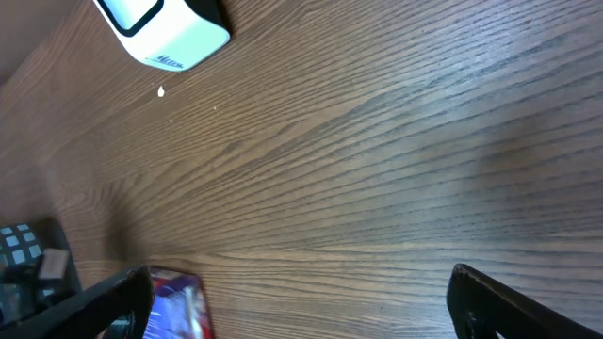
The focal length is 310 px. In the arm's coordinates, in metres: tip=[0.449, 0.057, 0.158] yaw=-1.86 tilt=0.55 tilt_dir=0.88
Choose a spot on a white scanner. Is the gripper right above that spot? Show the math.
White scanner: at (171, 31)
Where the gripper would land: (405, 173)
Offset right in the picture ≈ -0.192 m
Offset up in the picture ≈ 0.111 m
Picture right, in the arm's axes = (cos(yaw), sin(yaw)) = (cos(-1.86), sin(-1.86)) = (-0.285, -0.958)
Picture up, in the arm's axes = (-sin(yaw), cos(yaw)) = (0.958, -0.285)
Move = offset right * picture right + offset up * picture up = -0.192 * (-0.285, -0.958) + 0.111 * (0.958, -0.285) = (0.161, 0.152) m
Goal = tip + move = (0.449, 0.057) + (0.161, 0.152) = (0.610, 0.209) m
Length of the move = sqrt(0.161^2 + 0.152^2) = 0.221 m
Lined up (within 0.02 m)? 0.221 >= 0.02, so no
